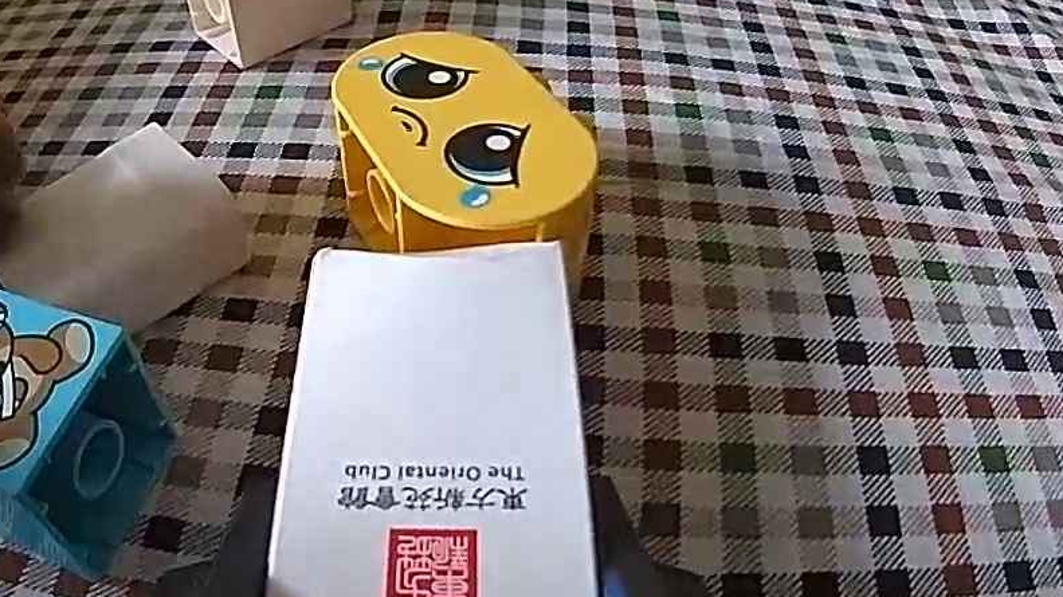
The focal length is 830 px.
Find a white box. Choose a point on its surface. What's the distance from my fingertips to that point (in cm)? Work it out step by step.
Where the fingertips would meet: at (430, 513), depth: about 12.9 cm
White box: at (431, 589), depth: about 9.3 cm
Forward = object depth - fingertip depth = 9.3 - 12.9 = -3.6 cm
Right of the fingertips: about 0.0 cm
Down from the fingertips: about -0.1 cm
Total distance = sqrt(forward^2 + right^2 + down^2) = sqrt((-3.6)^2 + 0.0^2 + (-0.1)^2) = 3.6 cm
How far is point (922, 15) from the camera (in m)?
0.235
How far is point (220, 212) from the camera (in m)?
0.154
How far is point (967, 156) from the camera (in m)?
0.185
